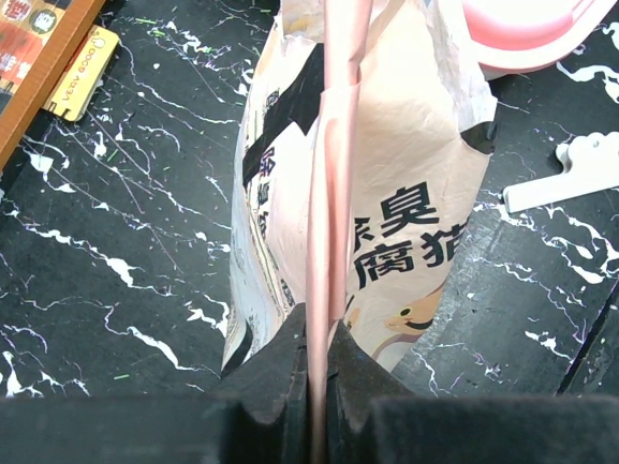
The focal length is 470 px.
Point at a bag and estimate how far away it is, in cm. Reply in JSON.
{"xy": [403, 131], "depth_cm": 14.0}
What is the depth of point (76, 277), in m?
0.365
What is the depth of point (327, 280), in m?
0.099
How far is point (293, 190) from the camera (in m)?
0.149
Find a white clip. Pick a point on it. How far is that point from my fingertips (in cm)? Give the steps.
Where the fingertips would meet: at (316, 317), depth ≈ 14.9 cm
White clip: at (595, 170), depth ≈ 36.6 cm
Ahead = object depth − fingertip depth = 36.6 − 14.9 = 21.7 cm
Right of the fingertips ≈ 21.9 cm
Down from the fingertips ≈ -9.0 cm
Straight-line distance = √(ahead² + right² + down²) = √(21.7² + 21.9² + (-9.0)²) = 32.1 cm
